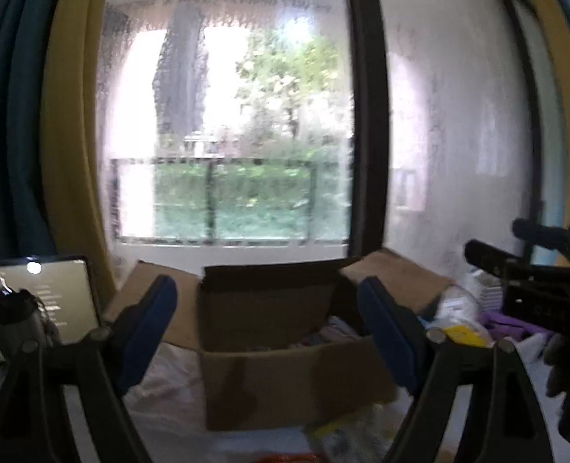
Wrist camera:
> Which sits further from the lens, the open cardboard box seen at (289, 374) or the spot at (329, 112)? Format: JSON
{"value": "spot at (329, 112)"}
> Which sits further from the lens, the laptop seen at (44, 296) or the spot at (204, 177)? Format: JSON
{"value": "spot at (204, 177)"}
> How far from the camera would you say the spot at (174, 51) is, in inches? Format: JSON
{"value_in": 17.3}
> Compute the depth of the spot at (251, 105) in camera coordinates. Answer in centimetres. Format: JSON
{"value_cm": 50.9}
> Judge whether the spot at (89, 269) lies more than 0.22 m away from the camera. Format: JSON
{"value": true}
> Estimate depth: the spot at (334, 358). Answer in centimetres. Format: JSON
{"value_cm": 28.7}
